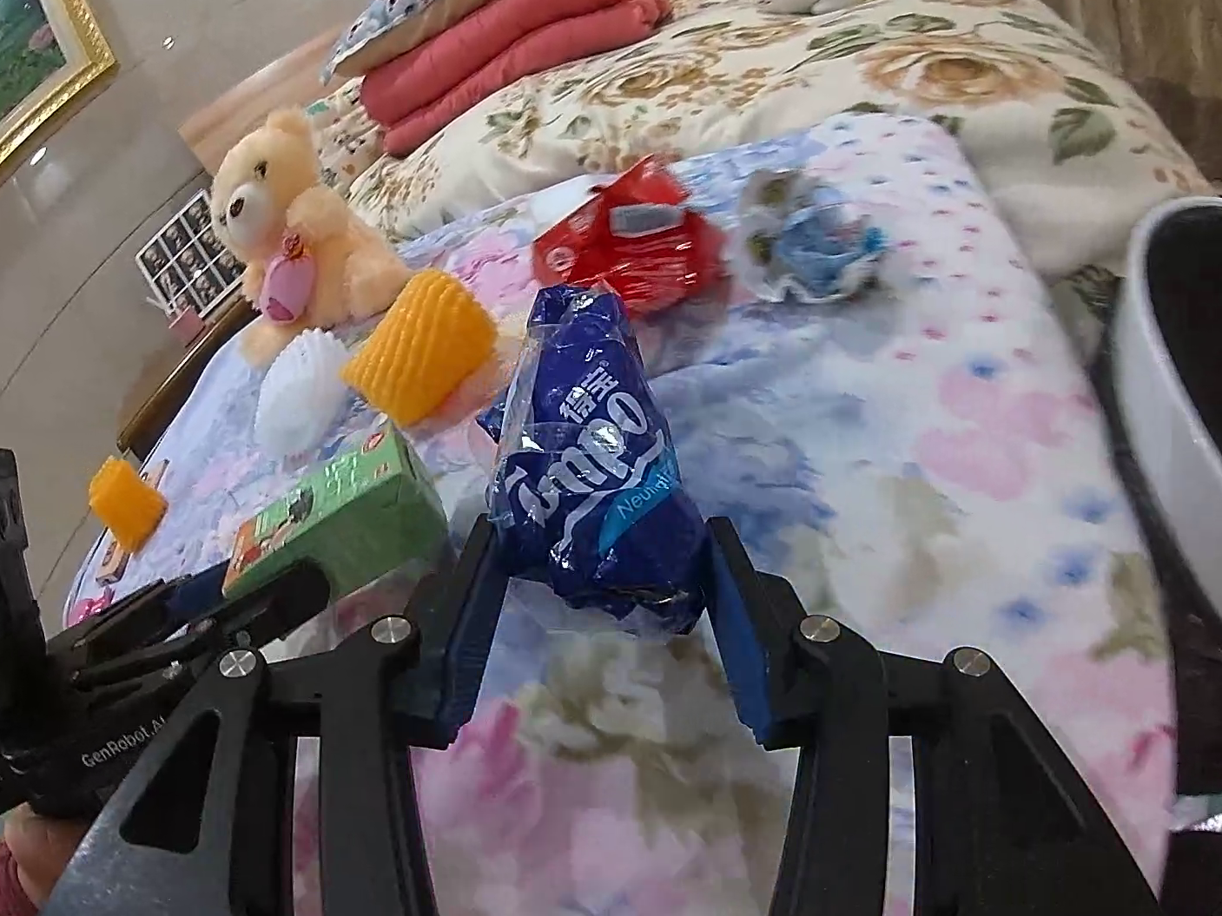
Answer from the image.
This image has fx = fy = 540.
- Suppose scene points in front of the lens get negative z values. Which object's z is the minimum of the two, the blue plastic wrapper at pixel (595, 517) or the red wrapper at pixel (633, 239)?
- the red wrapper
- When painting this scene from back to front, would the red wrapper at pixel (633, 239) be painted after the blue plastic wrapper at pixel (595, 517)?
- no
